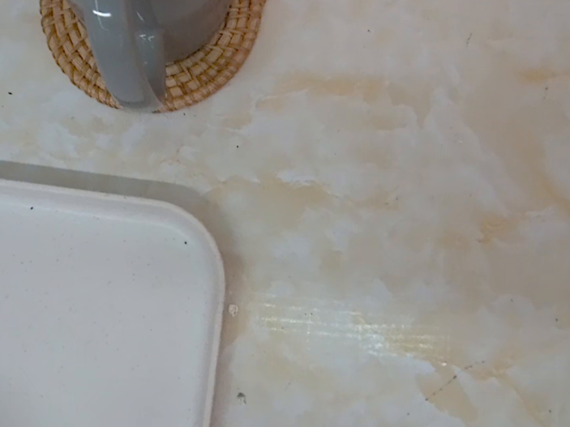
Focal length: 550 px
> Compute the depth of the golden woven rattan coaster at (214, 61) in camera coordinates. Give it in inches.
About 10.0in.
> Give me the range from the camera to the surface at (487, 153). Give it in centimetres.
About 26.4cm.
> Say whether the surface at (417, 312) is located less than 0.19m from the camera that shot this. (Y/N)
N.
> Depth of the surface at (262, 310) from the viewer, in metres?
About 0.244m.
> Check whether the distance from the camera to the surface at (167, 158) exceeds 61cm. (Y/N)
N.
